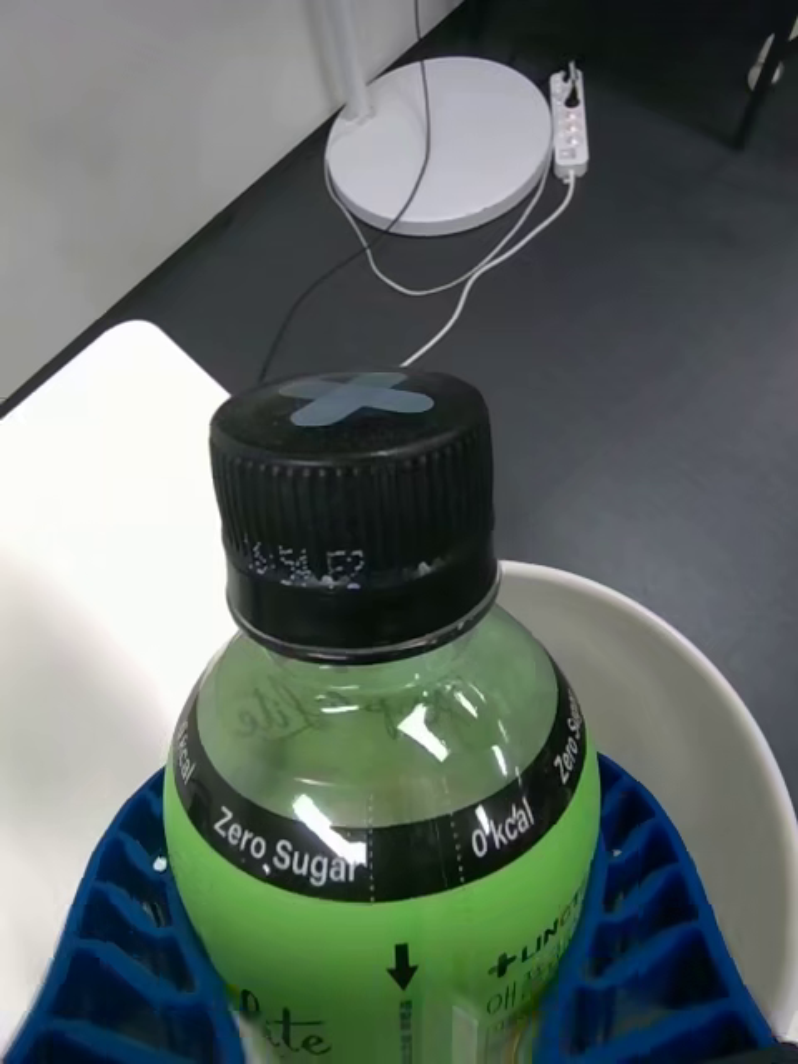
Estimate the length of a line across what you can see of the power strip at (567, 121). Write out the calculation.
True size ≈ 8.0 cm
Edges: (553, 122), (586, 120)
Size in pixels = sqrt((586 - 553)^2 + (122 - 120)^2) = 33 px
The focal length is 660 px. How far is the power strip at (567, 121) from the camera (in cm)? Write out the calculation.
Depth = focal length * true size / size in pixels = 660 * 8.0 / 33 = 160.0 cm
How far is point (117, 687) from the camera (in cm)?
52.2
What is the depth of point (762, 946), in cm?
21.5
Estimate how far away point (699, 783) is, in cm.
27.8
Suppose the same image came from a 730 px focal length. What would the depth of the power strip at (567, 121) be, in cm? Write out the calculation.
Depth = focal length * true size / size in pixels = 730 * 8.0 / 33 = 177.0 cm
